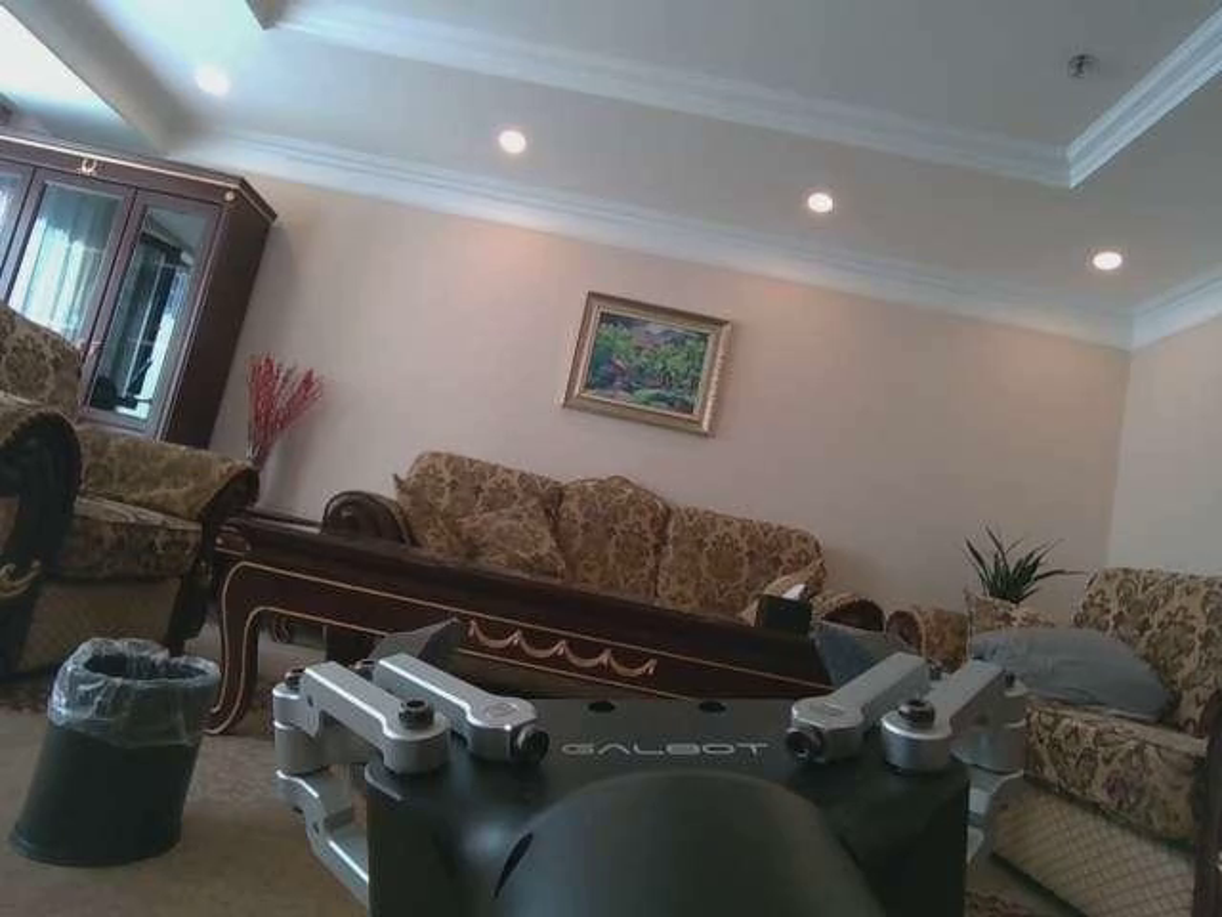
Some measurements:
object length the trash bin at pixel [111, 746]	0.36 m.
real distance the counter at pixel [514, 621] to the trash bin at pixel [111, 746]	0.88 m.
